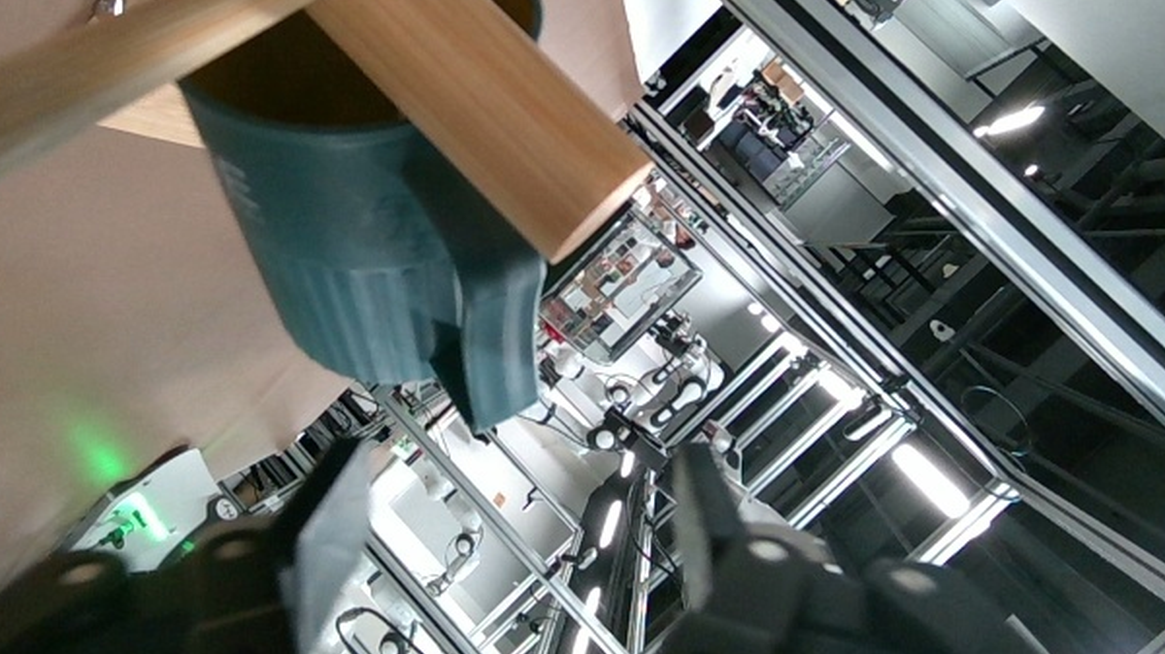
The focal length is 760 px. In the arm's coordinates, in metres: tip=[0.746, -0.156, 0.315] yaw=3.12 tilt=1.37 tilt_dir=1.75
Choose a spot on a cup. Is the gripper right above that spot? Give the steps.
Cup: at (332, 229)
Going straight down, the gripper lands at: (360, 327)
Gap right in the picture ≈ 0.013 m, ignoring height (the point only appears left of the landing spot because of the viewpoint)
Gap up in the picture ≈ 0.024 m
Picture right, in the arm's axes = (cos(yaw), sin(yaw)) = (cos(3.12), sin(3.12)) = (-1.000, 0.022)
Picture up, in the arm's axes = (-sin(yaw), cos(yaw)) = (-0.022, -1.000)
Move = gap right · picture right + gap up · picture up = 0.013 · (-1.000, 0.022) + 0.024 · (-0.022, -1.000) = (-0.014, -0.024) m
Goal = tip + move = (0.746, -0.156) + (-0.014, -0.024) = (0.732, -0.180) m
Distance to move = √((-0.014)² + (-0.024)²) = 0.028 m
Lined up (within 0.02 m)? 0.028 ≥ 0.02, so no
